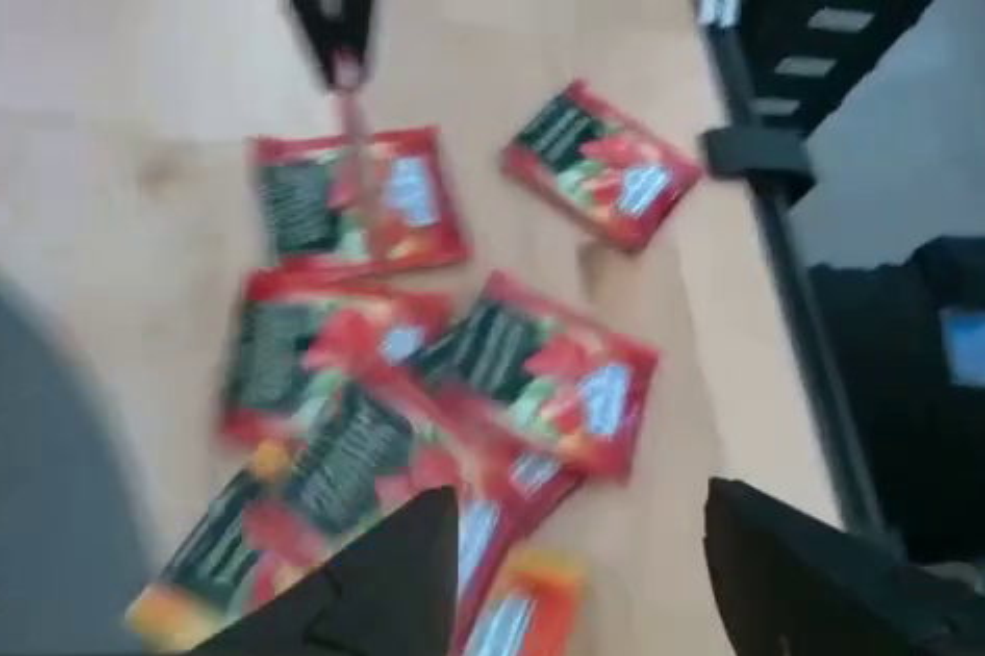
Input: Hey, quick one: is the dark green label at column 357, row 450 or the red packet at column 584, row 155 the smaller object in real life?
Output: the dark green label
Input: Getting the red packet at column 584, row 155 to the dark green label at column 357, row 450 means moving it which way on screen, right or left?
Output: left
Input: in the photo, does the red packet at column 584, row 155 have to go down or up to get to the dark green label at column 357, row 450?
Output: down
